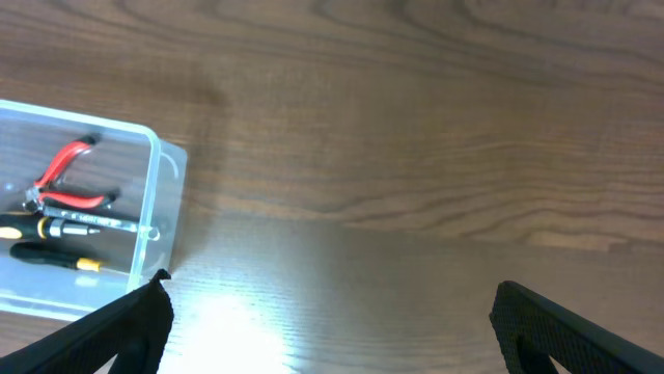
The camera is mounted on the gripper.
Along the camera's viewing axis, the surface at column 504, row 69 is 15.8 in out.
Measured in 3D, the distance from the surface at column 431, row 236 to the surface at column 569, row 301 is 7.2 in.
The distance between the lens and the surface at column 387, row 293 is 15.7 in.
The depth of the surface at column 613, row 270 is 15.7 in.
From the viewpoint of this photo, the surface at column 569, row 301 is 15.7 in away.
